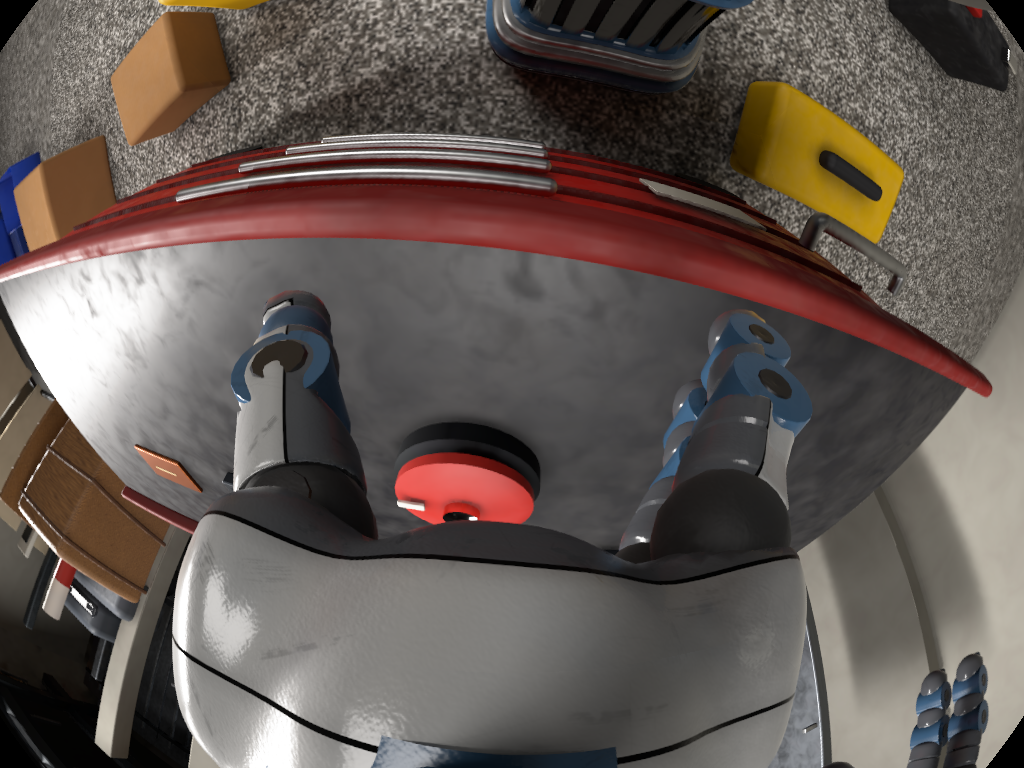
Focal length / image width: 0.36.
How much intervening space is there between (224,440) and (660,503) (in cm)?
42.1

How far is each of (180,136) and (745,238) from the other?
1.58m

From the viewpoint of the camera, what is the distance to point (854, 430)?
0.25 metres

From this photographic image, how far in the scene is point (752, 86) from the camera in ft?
1.86

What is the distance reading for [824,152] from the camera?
0.52 m

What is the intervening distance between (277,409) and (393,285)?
140 millimetres

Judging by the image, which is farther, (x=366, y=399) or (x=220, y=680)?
(x=366, y=399)

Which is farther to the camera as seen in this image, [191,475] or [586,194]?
[191,475]

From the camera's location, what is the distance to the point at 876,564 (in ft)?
4.71

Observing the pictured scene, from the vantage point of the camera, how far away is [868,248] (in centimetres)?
30.0

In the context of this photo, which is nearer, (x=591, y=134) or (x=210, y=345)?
(x=210, y=345)

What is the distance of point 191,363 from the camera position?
237 mm

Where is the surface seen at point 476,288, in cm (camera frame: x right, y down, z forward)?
(-1.9, -5.0, 18.8)

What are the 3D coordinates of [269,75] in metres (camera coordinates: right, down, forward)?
(-0.686, -0.873, 0.612)

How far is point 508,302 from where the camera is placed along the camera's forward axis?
0.19 m

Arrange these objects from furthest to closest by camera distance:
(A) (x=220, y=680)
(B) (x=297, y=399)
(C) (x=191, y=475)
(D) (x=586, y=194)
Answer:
(C) (x=191, y=475) → (D) (x=586, y=194) → (B) (x=297, y=399) → (A) (x=220, y=680)

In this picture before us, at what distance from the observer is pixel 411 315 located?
20.1 centimetres

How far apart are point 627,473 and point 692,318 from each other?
154 mm

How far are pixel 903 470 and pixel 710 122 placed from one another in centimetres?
284.6

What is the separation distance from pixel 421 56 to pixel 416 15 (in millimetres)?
123

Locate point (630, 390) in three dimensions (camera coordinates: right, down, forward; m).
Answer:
(0.077, 0.004, 0.230)

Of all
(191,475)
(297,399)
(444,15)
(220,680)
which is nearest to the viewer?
(220,680)

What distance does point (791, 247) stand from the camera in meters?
0.40
